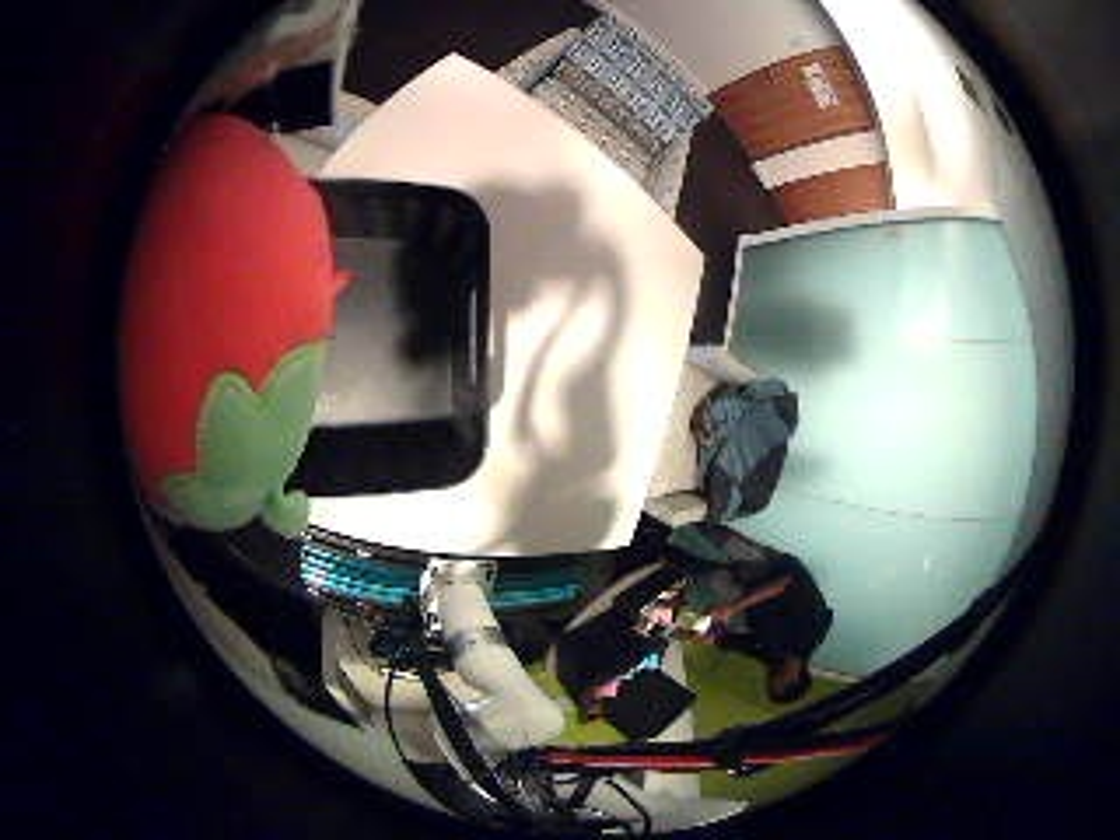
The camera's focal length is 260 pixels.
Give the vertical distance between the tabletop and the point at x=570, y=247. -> 0.0 centimeters
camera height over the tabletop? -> 38.4 centimeters
